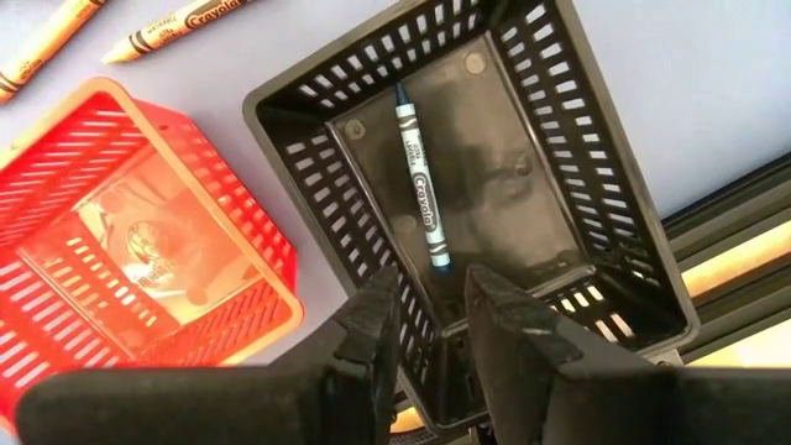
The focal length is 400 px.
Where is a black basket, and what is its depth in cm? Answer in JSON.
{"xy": [496, 161], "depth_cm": 18.9}
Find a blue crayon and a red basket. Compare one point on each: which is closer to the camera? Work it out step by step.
Blue crayon: pixel (420, 179), depth: about 18.4 cm
Red basket: pixel (111, 235), depth: about 20.5 cm
Compare the depths: 18.4 < 20.5
Closer: blue crayon
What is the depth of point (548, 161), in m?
0.188
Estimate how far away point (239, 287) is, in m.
0.213
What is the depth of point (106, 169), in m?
0.188
